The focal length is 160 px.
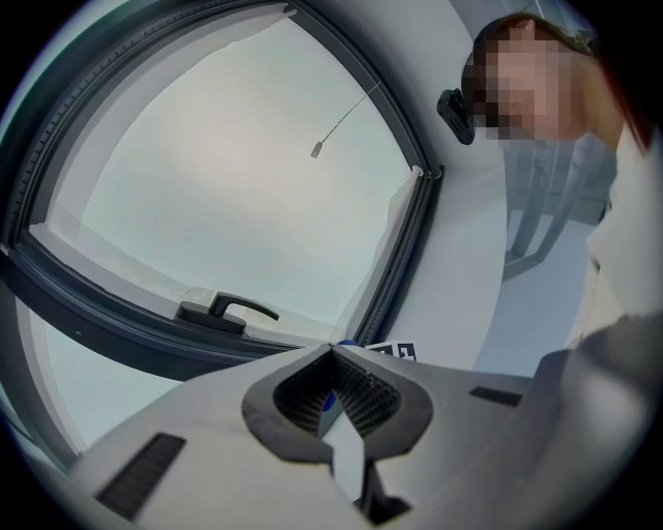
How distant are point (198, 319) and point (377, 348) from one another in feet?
1.031

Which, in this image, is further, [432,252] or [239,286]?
[432,252]

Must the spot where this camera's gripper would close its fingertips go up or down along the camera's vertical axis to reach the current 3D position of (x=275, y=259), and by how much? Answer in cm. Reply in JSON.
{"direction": "up", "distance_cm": 6.7}

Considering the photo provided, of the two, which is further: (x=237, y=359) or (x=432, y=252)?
(x=432, y=252)

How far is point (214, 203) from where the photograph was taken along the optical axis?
8.37 inches

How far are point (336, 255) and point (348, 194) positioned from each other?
0.520ft

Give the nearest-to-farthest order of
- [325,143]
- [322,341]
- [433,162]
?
[325,143]
[322,341]
[433,162]

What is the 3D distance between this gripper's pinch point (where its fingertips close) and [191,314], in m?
0.235

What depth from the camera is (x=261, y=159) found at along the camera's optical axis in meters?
0.238

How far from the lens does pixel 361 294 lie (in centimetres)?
46.4

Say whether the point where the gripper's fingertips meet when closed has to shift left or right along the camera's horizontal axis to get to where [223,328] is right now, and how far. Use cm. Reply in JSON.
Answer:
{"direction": "left", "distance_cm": 18.8}

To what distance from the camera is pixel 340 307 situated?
0.437 meters

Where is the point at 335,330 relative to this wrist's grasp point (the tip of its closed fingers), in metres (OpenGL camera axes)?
(0.007, -0.138, -0.334)

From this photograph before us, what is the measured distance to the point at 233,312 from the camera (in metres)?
0.267

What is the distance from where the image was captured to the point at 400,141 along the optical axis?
432 mm

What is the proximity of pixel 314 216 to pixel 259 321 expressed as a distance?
252mm

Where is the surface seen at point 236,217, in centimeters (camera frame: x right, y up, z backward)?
(-16.0, 8.4, -24.0)

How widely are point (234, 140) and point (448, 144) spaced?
0.723 m

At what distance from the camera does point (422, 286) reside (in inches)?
17.10

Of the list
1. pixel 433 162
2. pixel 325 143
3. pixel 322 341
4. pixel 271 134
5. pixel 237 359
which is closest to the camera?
pixel 237 359

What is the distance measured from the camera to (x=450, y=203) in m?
0.466

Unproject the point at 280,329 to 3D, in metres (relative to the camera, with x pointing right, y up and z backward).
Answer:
(-0.114, -0.146, -0.336)

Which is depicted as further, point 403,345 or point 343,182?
point 343,182

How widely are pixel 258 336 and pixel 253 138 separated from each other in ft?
1.223

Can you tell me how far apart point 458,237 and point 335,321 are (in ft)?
1.524

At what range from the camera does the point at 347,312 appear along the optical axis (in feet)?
1.502

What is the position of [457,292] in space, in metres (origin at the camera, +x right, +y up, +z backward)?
(0.351, -0.072, -0.360)
